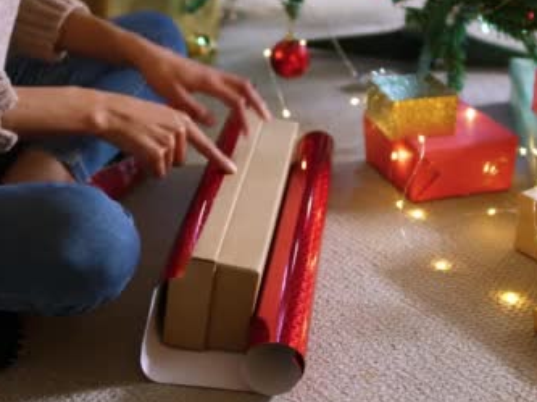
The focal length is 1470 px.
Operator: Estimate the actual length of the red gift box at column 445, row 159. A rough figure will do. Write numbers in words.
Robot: twenty-six centimetres
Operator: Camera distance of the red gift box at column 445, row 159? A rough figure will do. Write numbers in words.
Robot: two hundred forty-nine centimetres
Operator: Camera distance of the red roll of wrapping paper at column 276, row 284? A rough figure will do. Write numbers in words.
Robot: two hundred eight centimetres
